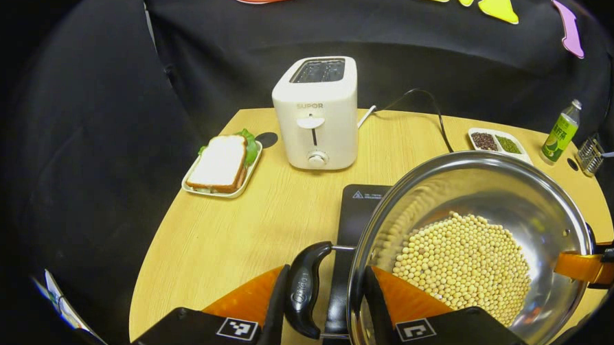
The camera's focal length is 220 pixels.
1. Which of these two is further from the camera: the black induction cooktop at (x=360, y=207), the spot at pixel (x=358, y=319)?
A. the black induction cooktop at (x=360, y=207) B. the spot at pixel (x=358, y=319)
A.
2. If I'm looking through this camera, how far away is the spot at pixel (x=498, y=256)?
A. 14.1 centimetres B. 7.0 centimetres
A.
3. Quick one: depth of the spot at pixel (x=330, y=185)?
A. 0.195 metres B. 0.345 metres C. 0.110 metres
B.
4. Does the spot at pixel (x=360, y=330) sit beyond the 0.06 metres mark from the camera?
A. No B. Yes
B.
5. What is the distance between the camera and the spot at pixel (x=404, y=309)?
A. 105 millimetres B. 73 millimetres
B.
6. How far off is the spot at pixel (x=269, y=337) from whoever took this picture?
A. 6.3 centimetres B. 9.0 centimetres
A.
